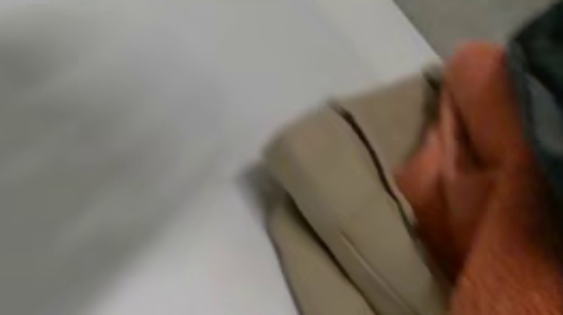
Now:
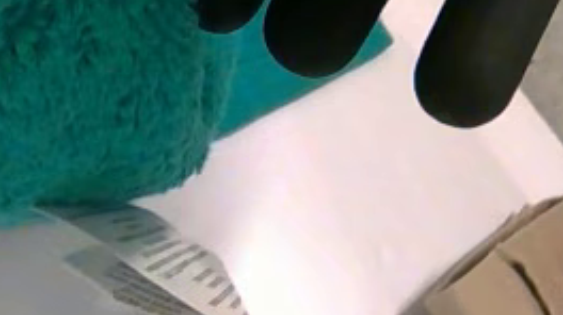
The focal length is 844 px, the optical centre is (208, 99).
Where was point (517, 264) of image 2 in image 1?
[345, 113]
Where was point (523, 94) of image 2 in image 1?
[397, 7]
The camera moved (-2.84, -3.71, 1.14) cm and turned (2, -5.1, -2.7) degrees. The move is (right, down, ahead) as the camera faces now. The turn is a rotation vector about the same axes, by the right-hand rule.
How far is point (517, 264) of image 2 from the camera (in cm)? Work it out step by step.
Match in image 1: (345, 113)
Lens distortion: small
With the camera's turn undone = (345, 113) rotated by (-2, 5.1, 2.7) degrees = (422, 151)
Parallax in y = 151 - 264 = -113 px
Pixels from centre = 151 - 99 = 52 px
Depth = (focal length × move down - pixels from centre × move ahead) / parallax = (844 × (-3.71) - 52 × 1.14) / (-113) = (-3131.24 - 59.28) / (-113) = -3190.52 / (-113) = 28.2 cm
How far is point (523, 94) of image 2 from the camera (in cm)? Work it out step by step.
Match in image 1: (397, 7)
Lens distortion: small
With the camera's turn undone = (397, 7) rotated by (-2, 5.1, 2.7) degrees = (481, 46)
Parallax in y = 46 - 94 = -48 px
Pixels from centre = 46 - 99 = -53 px
Depth = (focal length × move down - pixels from centre × move ahead) / parallax = (844 × (-3.71) - (-53) × 1.14) / (-48) = (-3131.24 - (-60.42)) / (-48) = -3070.82 / (-48) = 64.0 cm
